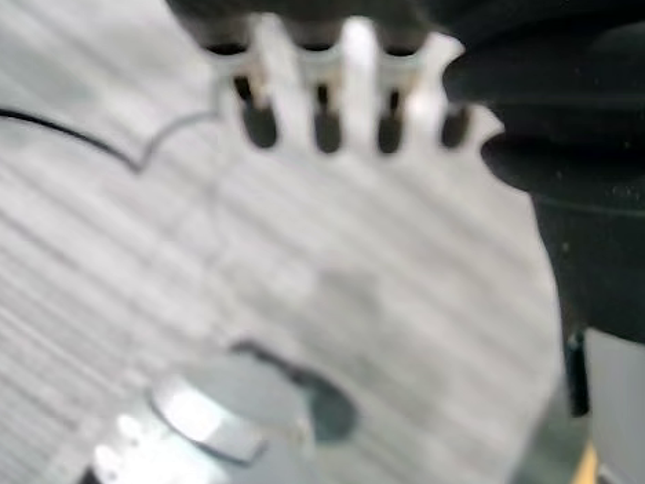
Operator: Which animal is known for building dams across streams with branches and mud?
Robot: The beaver is known for building dams across streams.
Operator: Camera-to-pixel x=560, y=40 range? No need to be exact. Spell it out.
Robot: five centimetres
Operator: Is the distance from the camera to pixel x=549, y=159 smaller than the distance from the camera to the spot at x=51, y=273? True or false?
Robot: true
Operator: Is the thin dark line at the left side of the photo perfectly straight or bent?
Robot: The thin dark line is bent.
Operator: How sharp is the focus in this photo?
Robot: Blurry and out of focus
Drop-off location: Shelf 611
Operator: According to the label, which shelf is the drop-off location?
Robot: The drop-off location is Shelf 611.
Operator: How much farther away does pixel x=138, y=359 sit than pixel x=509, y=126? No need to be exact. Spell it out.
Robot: forty-two centimetres
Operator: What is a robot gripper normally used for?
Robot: A robot gripper is normally used for grasping and holding objects.
